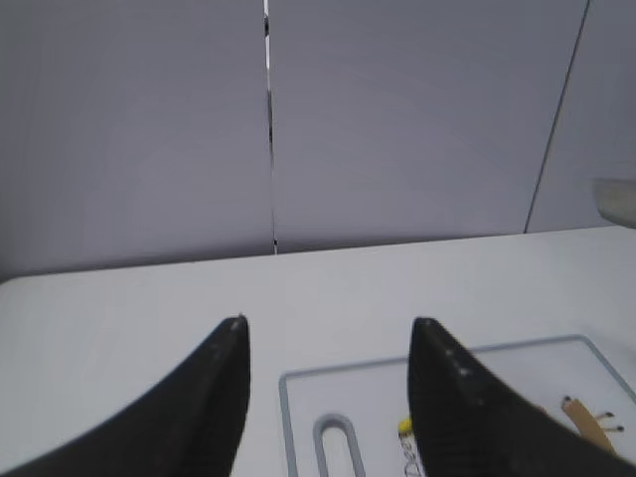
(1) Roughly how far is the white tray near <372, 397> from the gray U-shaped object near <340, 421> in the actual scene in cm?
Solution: 4.3 centimetres
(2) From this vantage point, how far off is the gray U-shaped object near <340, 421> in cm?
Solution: Approximately 48.1 centimetres.
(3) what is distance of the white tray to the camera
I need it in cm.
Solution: Depth: 50.4 centimetres.
